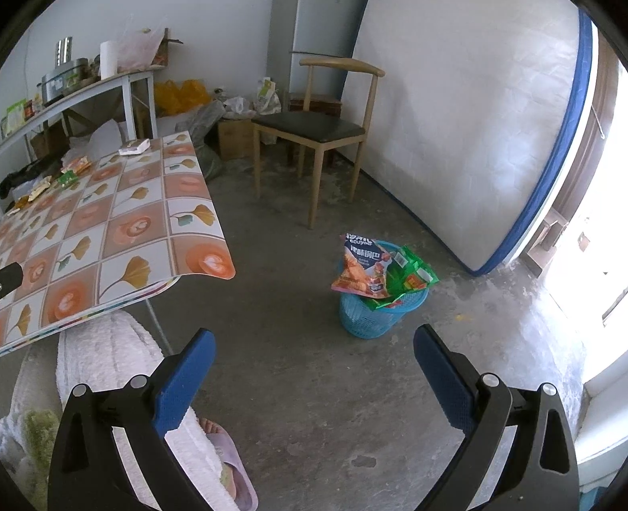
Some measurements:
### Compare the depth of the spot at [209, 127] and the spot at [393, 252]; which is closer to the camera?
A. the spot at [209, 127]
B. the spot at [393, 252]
B

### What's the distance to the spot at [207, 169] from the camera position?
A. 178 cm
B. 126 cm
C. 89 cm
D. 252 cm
B

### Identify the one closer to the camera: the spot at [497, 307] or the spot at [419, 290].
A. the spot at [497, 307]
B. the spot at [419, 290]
B

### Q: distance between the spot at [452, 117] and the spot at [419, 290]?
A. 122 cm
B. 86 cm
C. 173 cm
B

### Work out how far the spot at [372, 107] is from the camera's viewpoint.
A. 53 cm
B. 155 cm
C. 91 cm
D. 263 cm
C

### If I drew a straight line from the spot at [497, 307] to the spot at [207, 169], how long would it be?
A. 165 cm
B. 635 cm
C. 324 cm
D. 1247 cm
A

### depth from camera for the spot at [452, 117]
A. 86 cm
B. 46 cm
A

